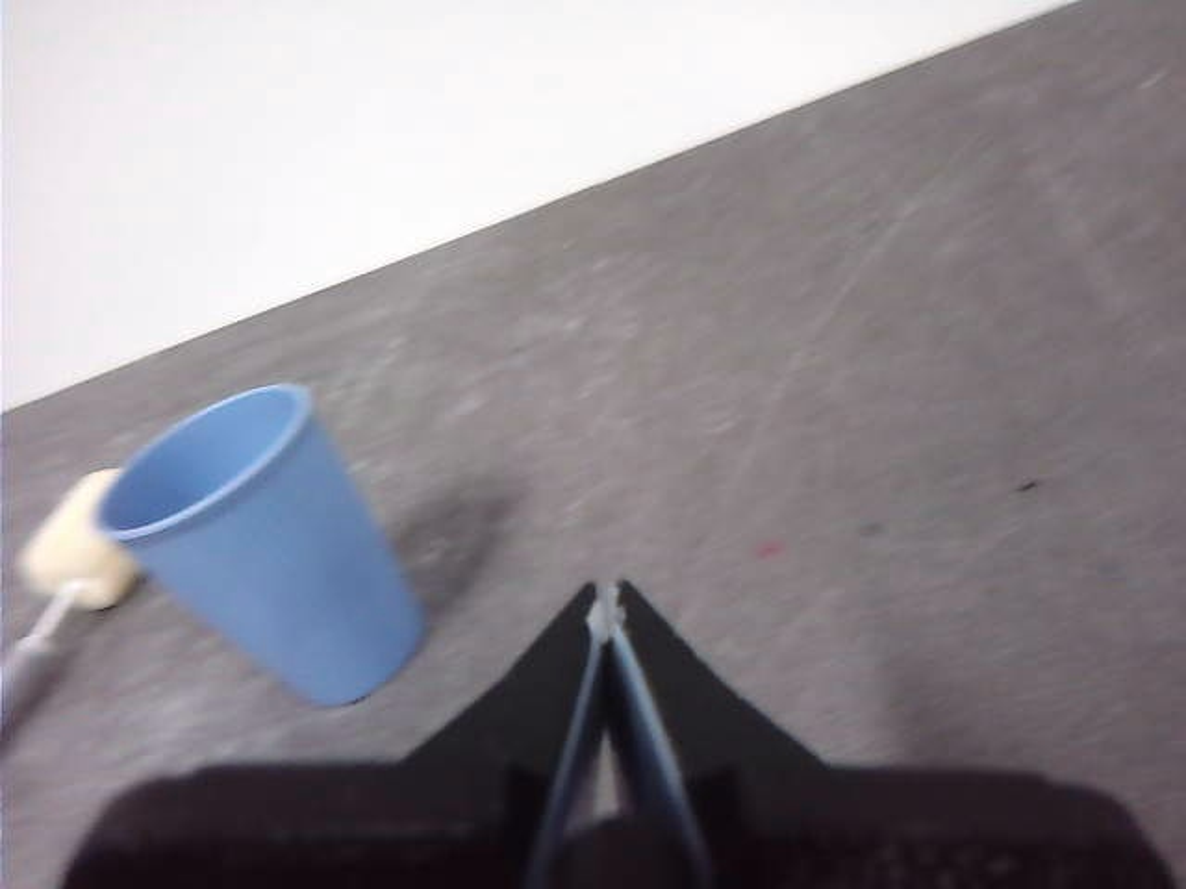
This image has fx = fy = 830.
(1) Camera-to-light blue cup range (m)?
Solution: 0.264 meters.
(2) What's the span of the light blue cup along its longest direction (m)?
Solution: 0.122 meters.
